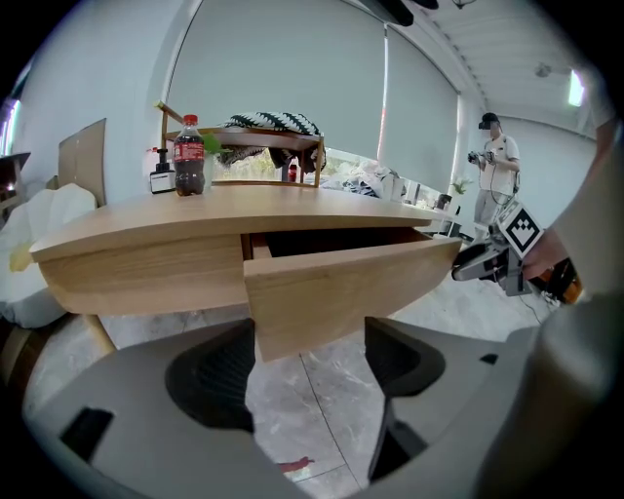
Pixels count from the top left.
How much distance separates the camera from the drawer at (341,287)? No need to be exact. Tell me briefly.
That's 10 cm.
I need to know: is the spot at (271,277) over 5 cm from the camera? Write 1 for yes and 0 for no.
1
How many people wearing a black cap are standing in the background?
One
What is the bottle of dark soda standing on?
The wooden table
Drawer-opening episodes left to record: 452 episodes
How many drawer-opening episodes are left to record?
There are 452 episodes left to record.
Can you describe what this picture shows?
A gripper faces a light wooden table with a partly open drawer and a bottle of dark soda on top, in a room with large window blinds and a person standing in the background.
